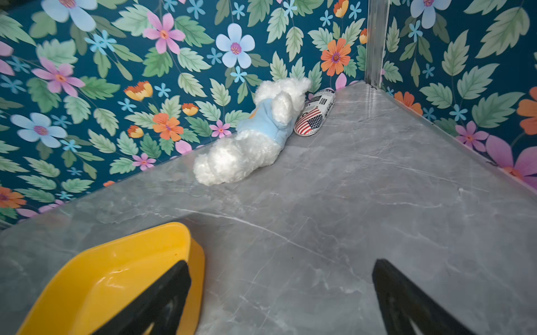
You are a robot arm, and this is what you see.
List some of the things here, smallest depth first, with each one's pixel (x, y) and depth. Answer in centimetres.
- yellow plastic bin: [94, 292]; 33.2 cm
- white plush toy: [260, 138]; 34.6 cm

